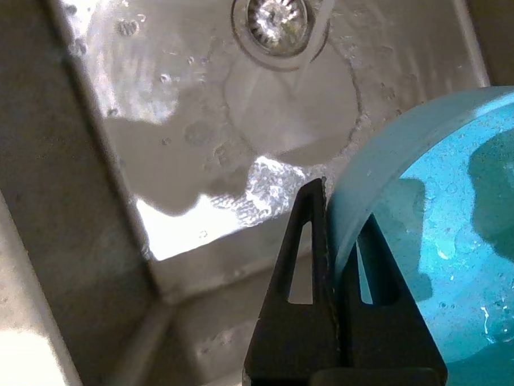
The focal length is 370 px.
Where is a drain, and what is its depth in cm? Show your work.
Pixel: (273, 23)
Opposite edges: (234, 35), (309, 35)
Size in the image = 309 - 234 = 75 px
Actual size: about 9.1 cm
Depth = focal length * actual size / size in the image = 370 * 9.1 / 75 = 44.9 cm
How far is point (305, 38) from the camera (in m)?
0.450
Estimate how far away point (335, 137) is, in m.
0.457
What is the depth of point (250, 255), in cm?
43.3
